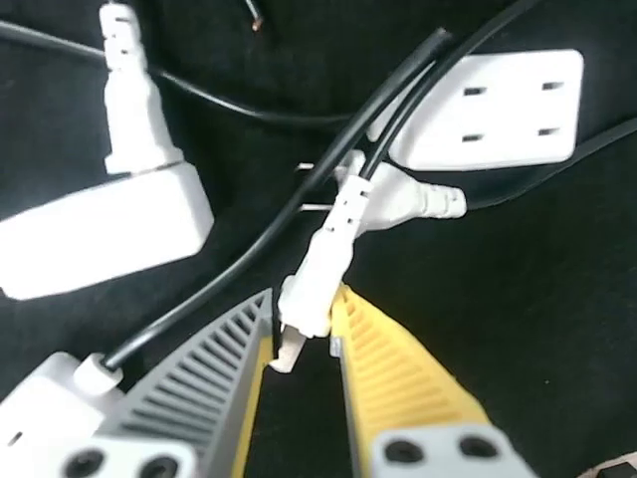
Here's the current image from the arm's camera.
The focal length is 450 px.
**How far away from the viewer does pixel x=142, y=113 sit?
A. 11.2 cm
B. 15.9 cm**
A.

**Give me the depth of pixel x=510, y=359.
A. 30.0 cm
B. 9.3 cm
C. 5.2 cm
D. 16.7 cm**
D.

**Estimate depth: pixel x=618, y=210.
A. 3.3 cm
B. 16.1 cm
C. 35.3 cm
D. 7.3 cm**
B.

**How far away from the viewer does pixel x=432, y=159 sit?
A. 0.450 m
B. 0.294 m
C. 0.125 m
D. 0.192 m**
C.

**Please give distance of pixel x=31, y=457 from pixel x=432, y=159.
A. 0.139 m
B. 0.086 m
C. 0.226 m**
A.

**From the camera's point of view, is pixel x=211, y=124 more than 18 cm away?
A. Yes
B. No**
B.

